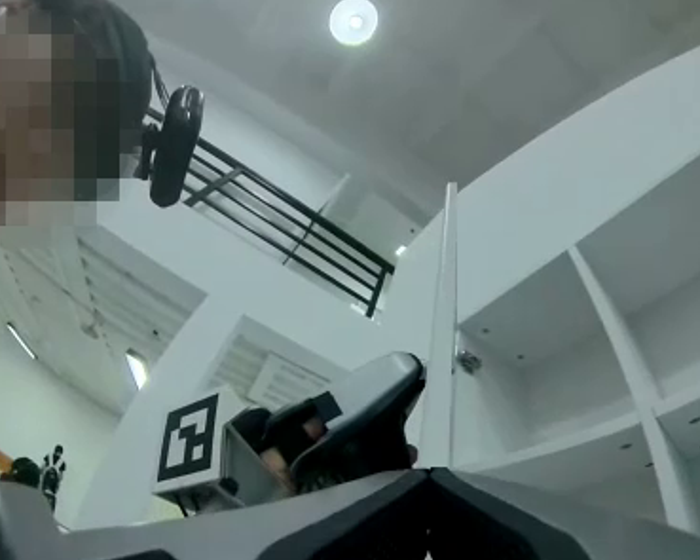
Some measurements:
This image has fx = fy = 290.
If I'm looking through this camera, how far away is the surface at <313, 234>? roughly 2.43 m
Need depth of the surface at <653, 166> from the camera. roughly 0.54 m
how far between the surface at <484, 469> and the surface at <410, 300> roughly 1.39 m
what is distance between the surface at <367, 278> and the surface at <408, 293> roughly 0.79 m
How far is the surface at <323, 224> to the surface at <313, 234>? roughly 0.15 m
How much distance separates the camera from the surface at <323, 224>? roughly 2.52 m
What is the distance between the camera and the surface at <410, 300>? roughly 1.66 m
How far does the surface at <408, 293> lie from the point of view of this shot? roughly 1.79 m
